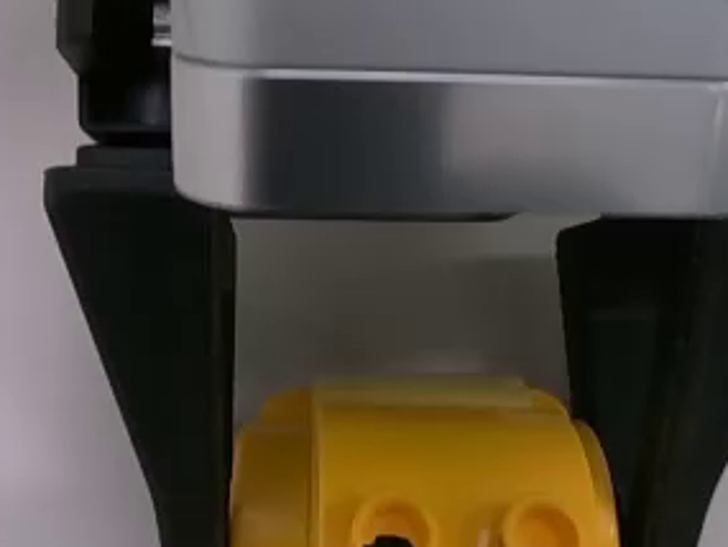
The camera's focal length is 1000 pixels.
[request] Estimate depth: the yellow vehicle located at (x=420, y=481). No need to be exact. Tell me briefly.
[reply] The camera is 5 in from the yellow vehicle located at (x=420, y=481).
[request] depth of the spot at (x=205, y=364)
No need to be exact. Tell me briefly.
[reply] Estimated at 5 in.
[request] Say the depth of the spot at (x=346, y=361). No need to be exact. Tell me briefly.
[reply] Close to 8 in.
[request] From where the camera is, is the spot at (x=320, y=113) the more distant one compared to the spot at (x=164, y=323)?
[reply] no
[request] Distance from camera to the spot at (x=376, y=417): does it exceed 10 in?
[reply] no
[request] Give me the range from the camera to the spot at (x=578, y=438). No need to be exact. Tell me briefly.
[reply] Close to 5 in.
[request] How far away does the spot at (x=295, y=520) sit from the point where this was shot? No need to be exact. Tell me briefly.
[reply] About 5 in.
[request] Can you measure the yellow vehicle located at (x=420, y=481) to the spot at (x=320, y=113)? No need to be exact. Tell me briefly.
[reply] About 2 in apart.
